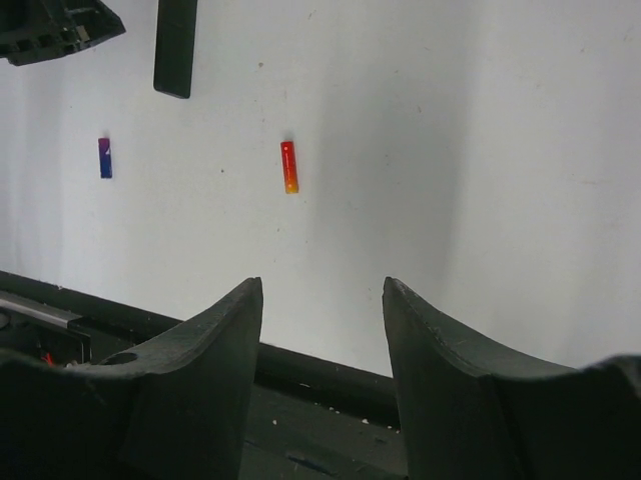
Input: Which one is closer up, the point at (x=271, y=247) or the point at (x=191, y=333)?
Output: The point at (x=191, y=333)
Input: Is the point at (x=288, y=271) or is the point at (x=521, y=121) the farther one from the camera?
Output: The point at (x=288, y=271)
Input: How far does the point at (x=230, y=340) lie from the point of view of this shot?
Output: Approx. 9.9 cm
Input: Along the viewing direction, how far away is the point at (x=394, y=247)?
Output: Approx. 30.3 cm
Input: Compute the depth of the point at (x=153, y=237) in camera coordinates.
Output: Approx. 40.8 cm
